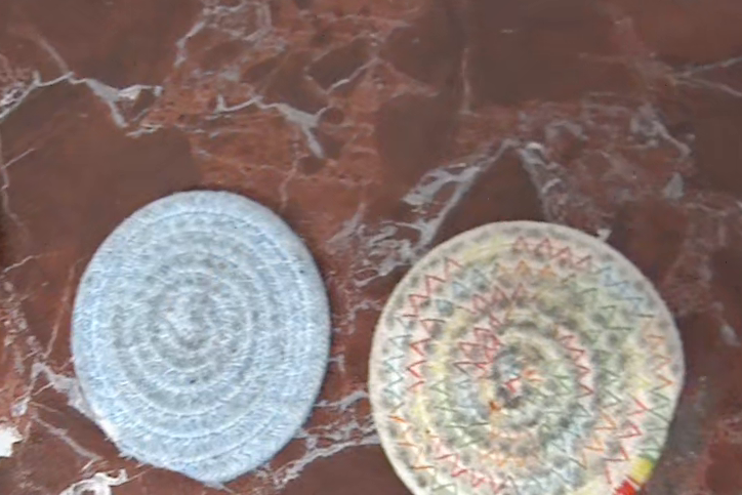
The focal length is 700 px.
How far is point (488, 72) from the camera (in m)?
0.270
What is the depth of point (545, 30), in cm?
26.8
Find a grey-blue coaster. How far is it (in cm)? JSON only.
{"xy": [201, 298], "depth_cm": 27.4}
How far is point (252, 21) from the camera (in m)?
0.294
